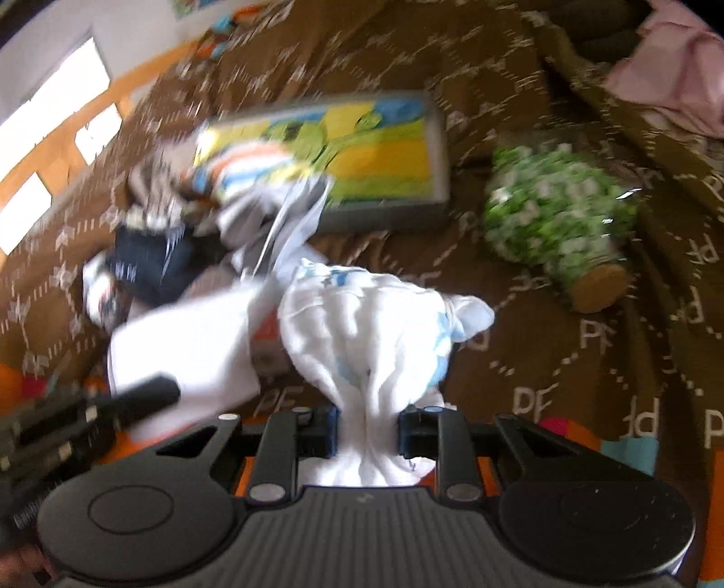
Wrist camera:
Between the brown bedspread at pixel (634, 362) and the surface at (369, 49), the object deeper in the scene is the surface at (369, 49).
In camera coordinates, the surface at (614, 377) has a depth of 0.17 meters.
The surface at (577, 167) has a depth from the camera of 0.21 meters.
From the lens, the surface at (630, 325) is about 0.18 meters away.
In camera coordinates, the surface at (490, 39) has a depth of 0.36 meters.
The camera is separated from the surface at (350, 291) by 0.14 meters.
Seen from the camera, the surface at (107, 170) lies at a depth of 0.37 meters.
